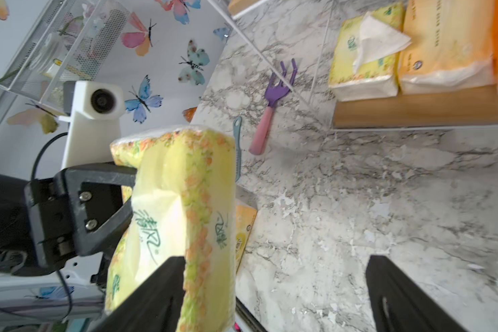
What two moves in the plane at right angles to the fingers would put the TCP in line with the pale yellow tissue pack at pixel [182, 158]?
4.9cm to the left and 2.6cm up
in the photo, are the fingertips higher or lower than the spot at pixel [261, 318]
higher
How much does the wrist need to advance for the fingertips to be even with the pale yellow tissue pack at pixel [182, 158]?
4.3cm
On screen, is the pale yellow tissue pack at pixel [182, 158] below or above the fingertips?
above
